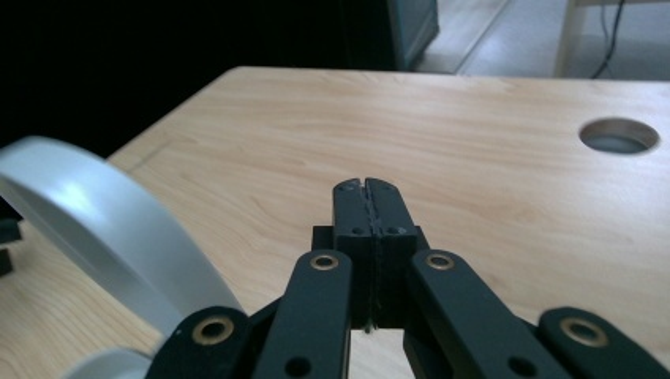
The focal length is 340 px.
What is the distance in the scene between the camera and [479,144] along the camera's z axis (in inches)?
11.93

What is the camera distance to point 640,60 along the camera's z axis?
130.4cm

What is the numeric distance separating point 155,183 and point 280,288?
238 mm

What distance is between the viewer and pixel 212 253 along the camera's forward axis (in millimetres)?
292

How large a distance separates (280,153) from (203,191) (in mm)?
90

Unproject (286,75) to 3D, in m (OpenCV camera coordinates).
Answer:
(-0.072, -0.174, 0.523)

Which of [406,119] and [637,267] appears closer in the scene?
[637,267]

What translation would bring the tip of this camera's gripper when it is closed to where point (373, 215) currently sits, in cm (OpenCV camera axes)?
(0.2, 0.0, -2.1)

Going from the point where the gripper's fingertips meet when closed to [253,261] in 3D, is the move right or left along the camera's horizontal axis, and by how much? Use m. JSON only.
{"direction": "left", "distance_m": 0.073}

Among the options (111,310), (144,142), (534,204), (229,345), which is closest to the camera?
(229,345)

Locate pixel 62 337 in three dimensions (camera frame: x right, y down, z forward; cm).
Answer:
(-21.5, 11.7, 26.9)

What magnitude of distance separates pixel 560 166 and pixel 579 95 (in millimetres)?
102

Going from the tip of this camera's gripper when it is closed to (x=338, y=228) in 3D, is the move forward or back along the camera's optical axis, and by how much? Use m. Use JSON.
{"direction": "back", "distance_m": 0.029}

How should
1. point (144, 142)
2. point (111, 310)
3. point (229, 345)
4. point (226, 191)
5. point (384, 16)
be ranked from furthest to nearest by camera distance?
1. point (384, 16)
2. point (144, 142)
3. point (226, 191)
4. point (111, 310)
5. point (229, 345)

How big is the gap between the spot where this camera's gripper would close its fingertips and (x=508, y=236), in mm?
163

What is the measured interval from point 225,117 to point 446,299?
460 mm

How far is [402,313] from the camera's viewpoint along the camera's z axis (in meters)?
0.08

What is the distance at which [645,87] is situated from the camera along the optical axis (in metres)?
0.30

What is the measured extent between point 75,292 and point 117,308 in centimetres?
6.1

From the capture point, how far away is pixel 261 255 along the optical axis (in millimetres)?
277

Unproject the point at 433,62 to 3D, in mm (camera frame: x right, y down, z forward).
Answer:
(499, -638, 1722)

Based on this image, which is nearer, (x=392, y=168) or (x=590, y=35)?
(x=392, y=168)

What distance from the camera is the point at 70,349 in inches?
10.20

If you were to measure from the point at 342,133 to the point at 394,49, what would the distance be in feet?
3.80

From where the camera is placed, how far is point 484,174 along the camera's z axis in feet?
0.91

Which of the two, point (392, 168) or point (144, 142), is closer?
point (392, 168)

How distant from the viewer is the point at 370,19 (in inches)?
51.34
